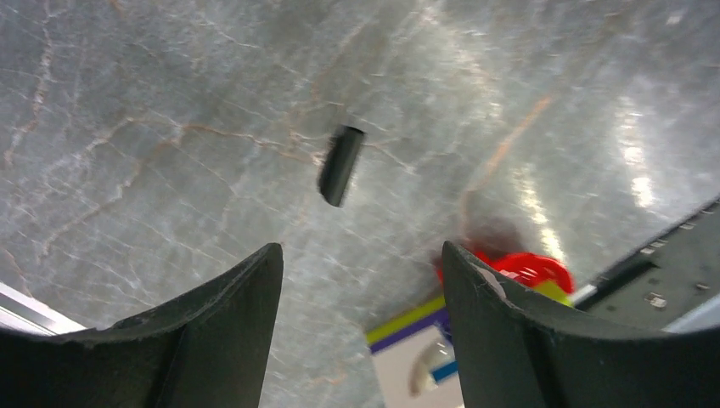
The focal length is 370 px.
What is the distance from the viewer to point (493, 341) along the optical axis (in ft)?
0.28

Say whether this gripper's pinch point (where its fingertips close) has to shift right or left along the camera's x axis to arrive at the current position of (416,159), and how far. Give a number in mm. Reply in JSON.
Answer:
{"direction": "right", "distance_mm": 30}

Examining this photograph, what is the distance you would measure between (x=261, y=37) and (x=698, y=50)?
0.25 m

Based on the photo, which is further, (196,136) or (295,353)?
(295,353)

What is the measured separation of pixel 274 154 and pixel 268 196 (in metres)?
0.02

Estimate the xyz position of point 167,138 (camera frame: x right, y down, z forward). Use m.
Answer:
(-0.093, -0.031, 0.171)

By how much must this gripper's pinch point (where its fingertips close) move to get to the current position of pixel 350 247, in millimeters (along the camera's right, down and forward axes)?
(-7, 7, 74)

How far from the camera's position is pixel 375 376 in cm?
28.4

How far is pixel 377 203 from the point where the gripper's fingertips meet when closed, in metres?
0.07

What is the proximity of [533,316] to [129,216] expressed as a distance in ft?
0.62

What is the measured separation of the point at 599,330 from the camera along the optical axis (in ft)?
0.20

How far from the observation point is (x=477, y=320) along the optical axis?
9.8 centimetres

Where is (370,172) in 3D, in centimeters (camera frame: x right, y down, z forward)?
(0.3, -1.8, 20.3)

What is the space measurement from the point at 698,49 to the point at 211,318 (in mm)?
289

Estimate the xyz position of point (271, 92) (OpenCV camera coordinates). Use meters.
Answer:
(-0.044, -0.053, 0.172)

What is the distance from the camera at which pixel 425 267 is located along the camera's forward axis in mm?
244

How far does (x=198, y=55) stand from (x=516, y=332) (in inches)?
6.36

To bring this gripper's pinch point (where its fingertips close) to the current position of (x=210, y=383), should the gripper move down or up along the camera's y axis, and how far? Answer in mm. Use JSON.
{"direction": "down", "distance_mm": 23}

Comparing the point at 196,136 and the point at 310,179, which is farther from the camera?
the point at 310,179

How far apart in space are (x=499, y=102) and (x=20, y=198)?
24.2 cm

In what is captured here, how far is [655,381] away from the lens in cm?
4.0

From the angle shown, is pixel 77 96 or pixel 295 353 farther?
pixel 295 353

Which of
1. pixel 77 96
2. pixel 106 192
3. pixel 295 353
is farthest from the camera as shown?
pixel 295 353

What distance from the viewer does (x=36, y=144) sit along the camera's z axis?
0.16 metres

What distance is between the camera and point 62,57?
148 millimetres

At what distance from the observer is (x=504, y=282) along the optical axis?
10.0 cm

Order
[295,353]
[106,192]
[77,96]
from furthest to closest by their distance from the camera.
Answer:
[295,353] > [106,192] > [77,96]
